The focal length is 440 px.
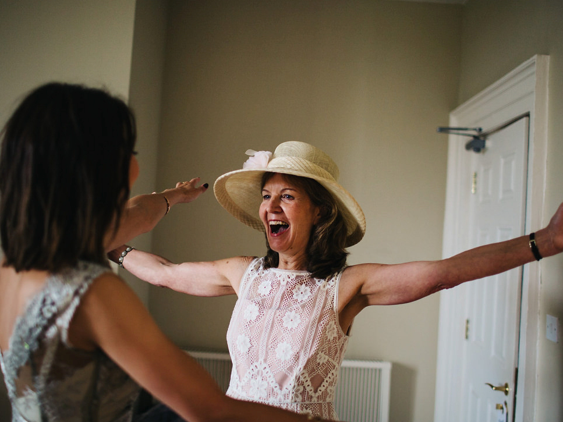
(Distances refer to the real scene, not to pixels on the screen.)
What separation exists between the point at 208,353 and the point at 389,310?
1.19m

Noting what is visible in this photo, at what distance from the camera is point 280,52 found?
115 inches

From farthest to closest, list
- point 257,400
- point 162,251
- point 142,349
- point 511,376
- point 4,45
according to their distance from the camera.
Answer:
point 162,251 → point 4,45 → point 511,376 → point 257,400 → point 142,349

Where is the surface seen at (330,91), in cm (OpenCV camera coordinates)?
(32, -79, 291)

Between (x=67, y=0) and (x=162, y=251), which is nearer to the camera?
(x=67, y=0)

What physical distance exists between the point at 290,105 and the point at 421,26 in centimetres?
102

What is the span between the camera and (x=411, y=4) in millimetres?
2928

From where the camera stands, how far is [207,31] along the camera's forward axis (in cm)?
295

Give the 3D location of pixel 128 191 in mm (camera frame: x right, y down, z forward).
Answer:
(-274, -36, 793)

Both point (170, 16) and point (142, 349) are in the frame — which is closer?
point (142, 349)

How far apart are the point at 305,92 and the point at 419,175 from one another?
0.93 metres

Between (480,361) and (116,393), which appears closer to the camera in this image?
(116,393)

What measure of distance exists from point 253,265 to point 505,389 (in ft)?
4.48

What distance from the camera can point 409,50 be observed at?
2913 millimetres

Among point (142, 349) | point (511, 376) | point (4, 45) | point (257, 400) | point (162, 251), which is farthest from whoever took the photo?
point (162, 251)

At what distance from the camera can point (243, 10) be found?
9.67ft

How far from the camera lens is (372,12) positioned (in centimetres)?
293

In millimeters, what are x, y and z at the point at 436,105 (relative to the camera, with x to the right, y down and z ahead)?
(1019, -693, 2887)

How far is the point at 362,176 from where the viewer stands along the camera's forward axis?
289cm

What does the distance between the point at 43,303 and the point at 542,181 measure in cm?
182

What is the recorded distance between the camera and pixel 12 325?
28.4 inches

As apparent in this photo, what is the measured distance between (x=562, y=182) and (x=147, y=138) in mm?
2165

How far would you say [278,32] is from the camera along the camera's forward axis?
2937 millimetres
